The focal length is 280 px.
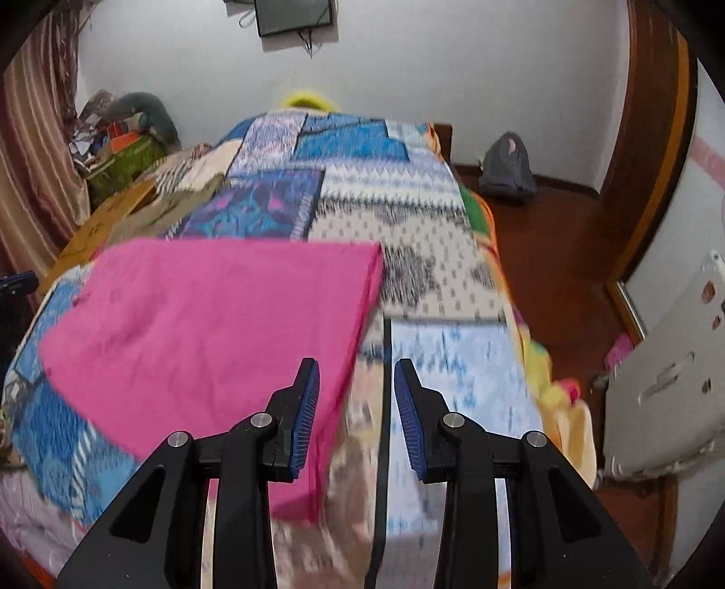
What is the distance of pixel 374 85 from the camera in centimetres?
120.6

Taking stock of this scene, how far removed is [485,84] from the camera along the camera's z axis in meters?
1.11

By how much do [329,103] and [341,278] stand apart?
1.51 meters

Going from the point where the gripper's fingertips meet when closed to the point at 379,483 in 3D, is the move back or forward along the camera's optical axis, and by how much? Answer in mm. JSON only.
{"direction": "forward", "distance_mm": 26}

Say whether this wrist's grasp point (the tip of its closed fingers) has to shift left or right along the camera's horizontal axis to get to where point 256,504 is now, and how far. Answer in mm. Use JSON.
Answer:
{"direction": "left", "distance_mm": 24}

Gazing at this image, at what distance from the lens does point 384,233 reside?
36.9cm

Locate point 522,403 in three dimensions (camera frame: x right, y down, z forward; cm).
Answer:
(14.0, 8.5, 19.2)

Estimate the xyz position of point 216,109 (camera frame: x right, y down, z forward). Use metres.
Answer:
(-0.848, -1.178, 1.272)

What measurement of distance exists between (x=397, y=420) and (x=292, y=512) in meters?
0.10

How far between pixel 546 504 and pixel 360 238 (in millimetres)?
349

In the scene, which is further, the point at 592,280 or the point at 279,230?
the point at 592,280

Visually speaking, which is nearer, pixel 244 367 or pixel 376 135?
pixel 244 367

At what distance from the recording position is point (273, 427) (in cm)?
7.7

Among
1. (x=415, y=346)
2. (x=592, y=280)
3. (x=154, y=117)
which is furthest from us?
(x=154, y=117)

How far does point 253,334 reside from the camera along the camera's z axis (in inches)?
8.04

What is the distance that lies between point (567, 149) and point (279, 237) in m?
2.07

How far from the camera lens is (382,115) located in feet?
4.42

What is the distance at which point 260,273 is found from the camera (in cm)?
25.4

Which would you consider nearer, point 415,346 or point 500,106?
point 415,346

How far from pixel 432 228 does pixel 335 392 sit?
28.0 cm

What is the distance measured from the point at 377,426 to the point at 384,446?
1.7 centimetres

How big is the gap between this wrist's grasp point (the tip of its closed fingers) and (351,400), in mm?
77

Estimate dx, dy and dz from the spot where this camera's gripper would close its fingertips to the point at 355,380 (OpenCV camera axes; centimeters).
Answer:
(0.0, 2.4, 8.0)

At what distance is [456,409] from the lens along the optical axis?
0.20 meters

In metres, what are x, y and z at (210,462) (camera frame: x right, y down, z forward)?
(-0.041, 0.047, 0.064)

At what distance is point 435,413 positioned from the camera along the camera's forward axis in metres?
0.08

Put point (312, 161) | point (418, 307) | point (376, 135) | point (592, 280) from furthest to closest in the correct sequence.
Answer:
point (592, 280)
point (376, 135)
point (312, 161)
point (418, 307)
